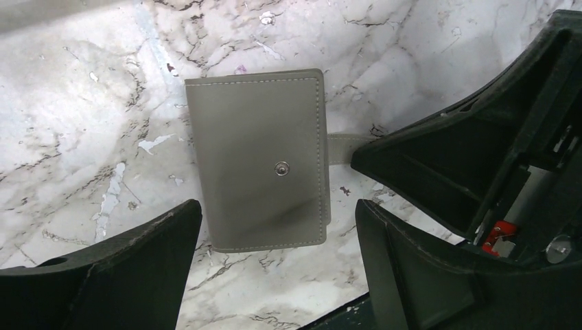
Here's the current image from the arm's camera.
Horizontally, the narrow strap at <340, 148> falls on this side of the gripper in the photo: right
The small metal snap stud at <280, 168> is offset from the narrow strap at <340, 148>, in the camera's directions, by 3.9 centimeters left, 1.4 centimeters down and 3.0 centimeters back.
